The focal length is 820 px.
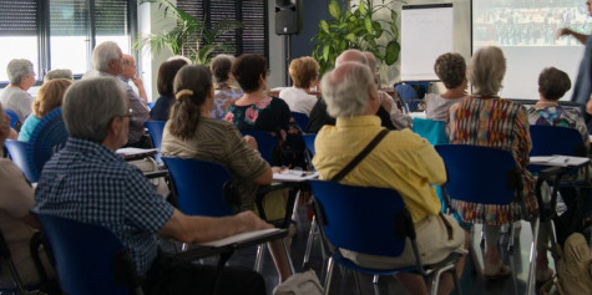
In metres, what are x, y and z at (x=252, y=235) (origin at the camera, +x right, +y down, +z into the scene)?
(-0.15, 0.30, 2.82)

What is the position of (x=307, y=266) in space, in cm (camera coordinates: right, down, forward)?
(7, 72, 498)

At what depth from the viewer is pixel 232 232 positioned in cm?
286

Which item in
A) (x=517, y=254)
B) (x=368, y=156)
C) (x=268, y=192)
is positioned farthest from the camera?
(x=517, y=254)

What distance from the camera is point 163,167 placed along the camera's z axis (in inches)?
184

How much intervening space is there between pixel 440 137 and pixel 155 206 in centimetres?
272

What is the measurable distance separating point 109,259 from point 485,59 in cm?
251

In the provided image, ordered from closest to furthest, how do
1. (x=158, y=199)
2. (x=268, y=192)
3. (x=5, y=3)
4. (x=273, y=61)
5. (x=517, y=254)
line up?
(x=158, y=199), (x=268, y=192), (x=517, y=254), (x=5, y=3), (x=273, y=61)

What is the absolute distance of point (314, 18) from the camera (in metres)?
13.8

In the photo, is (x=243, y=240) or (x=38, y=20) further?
(x=38, y=20)

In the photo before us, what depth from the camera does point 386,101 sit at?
16.5 ft

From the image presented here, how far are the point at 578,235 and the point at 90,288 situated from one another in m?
2.72

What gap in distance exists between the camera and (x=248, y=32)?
14.1m

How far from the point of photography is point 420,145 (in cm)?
330

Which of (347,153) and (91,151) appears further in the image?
(347,153)

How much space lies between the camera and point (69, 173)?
8.83 ft

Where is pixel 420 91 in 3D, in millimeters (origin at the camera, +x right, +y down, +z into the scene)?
(1629, -734, 10795)

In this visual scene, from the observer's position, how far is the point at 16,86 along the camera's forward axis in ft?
20.8

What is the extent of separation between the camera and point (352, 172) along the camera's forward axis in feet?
11.1

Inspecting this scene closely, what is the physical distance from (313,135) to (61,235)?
7.95ft

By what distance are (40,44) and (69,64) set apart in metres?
0.57

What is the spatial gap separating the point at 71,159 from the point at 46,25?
8.84 m

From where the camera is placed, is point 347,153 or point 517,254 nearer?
point 347,153
